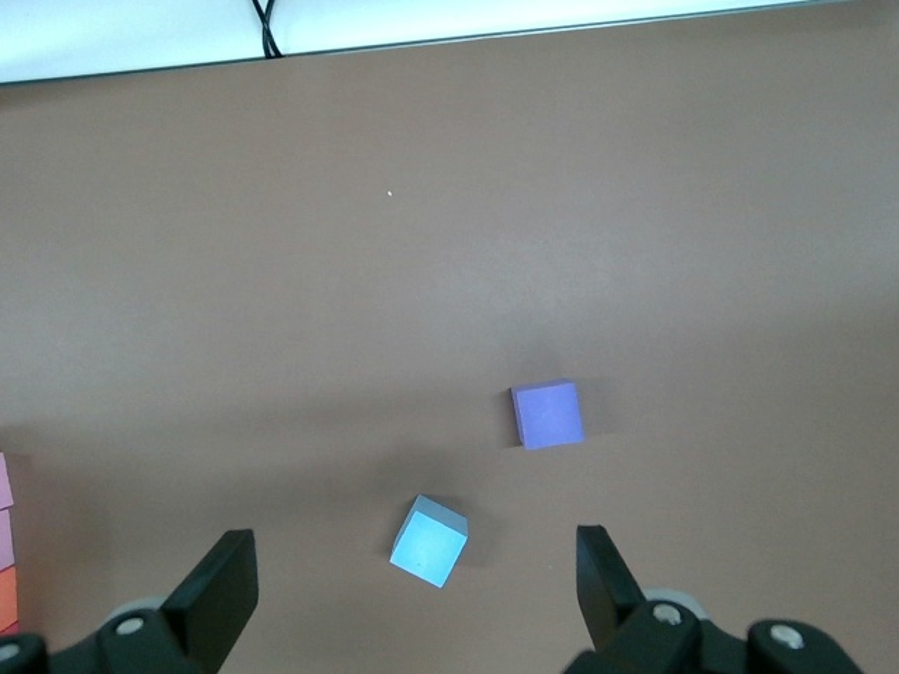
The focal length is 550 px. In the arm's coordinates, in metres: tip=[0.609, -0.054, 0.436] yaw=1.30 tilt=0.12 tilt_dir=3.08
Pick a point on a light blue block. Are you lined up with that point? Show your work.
Light blue block: at (431, 537)
Going straight down, the gripper lands at: (450, 395)
Gap right in the picture ~ -0.019 m
Gap up in the picture ~ -0.138 m
Picture right, in the arm's axes = (cos(yaw), sin(yaw)) = (cos(1.30), sin(1.30)) = (0.267, 0.964)
Picture up, in the arm's axes = (-sin(yaw), cos(yaw)) = (-0.964, 0.267)
Move = gap right * picture right + gap up * picture up = -0.019 * (0.267, 0.964) + (-0.138) * (-0.964, 0.267) = (0.128, -0.055) m
New position = tip + move = (0.609, -0.054) + (0.128, -0.055) = (0.737, -0.109) m
Distance to move = sqrt(0.128**2 + (-0.055)**2) = 0.139 m
Lined up (within 0.02 m)? 0.139 >= 0.02, so no
